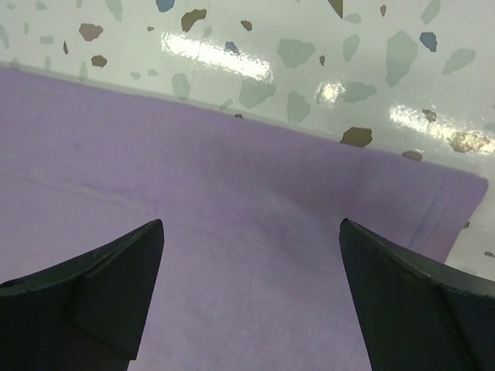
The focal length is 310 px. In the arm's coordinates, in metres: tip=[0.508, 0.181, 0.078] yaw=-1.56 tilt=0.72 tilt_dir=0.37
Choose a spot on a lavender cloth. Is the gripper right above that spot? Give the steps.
Lavender cloth: at (251, 197)
Where the gripper would land: (277, 200)
Error right in the image ≈ -0.018 m
Error up in the image ≈ 0.001 m
Image right, in the arm's axes = (cos(yaw), sin(yaw)) = (cos(-1.56), sin(-1.56)) = (0.011, -1.000)
Image up, in the arm's axes = (-sin(yaw), cos(yaw)) = (1.000, 0.011)
Move = error right × image right + error up × image up = -0.018 × (0.011, -1.000) + 0.001 × (1.000, 0.011) = (0.001, 0.018) m
New position = tip + move = (0.508, 0.181) + (0.001, 0.018) = (0.509, 0.199) m
Length of the move = √(0.001² + 0.018²) = 0.018 m
Lined up (within 0.02 m)? 0.018 < 0.02, so yes
